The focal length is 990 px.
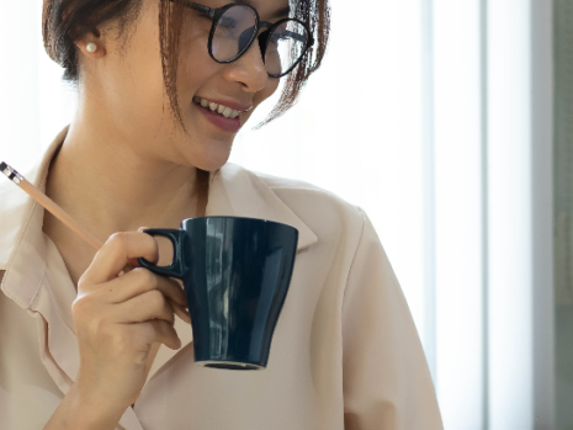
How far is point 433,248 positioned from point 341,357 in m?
0.97

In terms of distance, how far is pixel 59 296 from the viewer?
1029mm

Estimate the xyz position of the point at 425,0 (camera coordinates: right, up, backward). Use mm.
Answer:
(292, 450, -2104)

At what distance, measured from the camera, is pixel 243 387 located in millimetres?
1053

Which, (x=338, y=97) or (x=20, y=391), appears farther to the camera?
(x=338, y=97)

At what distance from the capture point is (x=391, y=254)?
2.02 metres

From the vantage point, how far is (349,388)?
1.11 m

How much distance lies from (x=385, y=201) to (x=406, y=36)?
346mm

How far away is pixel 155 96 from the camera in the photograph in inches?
39.0

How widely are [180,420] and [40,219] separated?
0.26m

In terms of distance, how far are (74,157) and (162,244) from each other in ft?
1.63

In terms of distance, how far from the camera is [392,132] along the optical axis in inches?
79.9

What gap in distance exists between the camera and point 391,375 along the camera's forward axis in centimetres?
109

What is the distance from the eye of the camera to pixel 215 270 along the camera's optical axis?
63 centimetres

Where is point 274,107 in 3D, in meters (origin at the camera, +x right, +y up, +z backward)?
(-0.01, 0.13, -1.20)

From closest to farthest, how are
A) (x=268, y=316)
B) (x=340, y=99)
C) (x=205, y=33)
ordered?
(x=268, y=316), (x=205, y=33), (x=340, y=99)

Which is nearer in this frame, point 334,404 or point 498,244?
point 334,404

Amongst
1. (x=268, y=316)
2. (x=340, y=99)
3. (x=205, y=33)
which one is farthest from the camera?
(x=340, y=99)

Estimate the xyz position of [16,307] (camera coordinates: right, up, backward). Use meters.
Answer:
(-0.28, -0.10, -1.02)

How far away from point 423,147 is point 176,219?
99 cm

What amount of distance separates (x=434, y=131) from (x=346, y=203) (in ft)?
3.08

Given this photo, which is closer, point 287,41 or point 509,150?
point 287,41

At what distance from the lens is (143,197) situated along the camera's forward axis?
44.7 inches
